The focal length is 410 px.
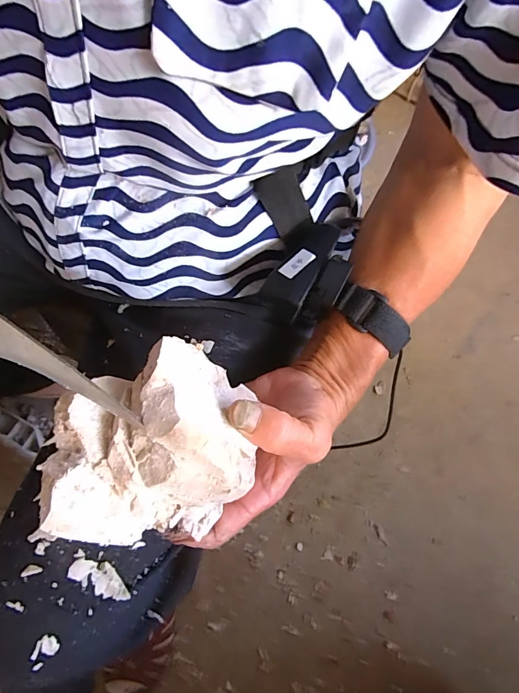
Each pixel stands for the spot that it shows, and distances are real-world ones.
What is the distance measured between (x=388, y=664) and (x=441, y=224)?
611 millimetres

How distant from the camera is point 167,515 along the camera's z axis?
20.2cm

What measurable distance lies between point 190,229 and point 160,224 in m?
0.022

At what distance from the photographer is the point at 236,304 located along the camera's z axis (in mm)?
315

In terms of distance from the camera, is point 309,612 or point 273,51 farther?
point 309,612

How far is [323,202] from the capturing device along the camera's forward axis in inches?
12.20

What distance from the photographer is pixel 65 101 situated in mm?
192

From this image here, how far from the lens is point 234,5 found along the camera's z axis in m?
0.145

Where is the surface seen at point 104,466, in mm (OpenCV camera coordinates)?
(-72, 56, 185)

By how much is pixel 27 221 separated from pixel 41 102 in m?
0.119

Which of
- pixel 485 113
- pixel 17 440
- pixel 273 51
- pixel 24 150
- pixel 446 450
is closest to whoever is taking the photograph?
pixel 273 51

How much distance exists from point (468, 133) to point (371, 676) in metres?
0.666

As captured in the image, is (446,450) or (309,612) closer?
(309,612)

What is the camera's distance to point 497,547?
0.635m

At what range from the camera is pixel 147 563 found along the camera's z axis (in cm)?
24.4

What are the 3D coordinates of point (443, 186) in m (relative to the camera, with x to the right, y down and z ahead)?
(0.115, -0.100, 0.261)

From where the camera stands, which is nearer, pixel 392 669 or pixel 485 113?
pixel 485 113

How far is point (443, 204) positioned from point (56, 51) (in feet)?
0.731

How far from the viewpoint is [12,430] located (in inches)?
25.05

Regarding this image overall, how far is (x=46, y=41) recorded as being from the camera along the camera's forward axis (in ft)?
0.558

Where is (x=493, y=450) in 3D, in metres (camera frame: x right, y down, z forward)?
(0.385, 0.173, 0.681)

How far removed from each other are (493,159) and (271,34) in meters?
0.130

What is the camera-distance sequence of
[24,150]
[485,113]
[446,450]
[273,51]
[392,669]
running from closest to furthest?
1. [273,51]
2. [485,113]
3. [24,150]
4. [392,669]
5. [446,450]
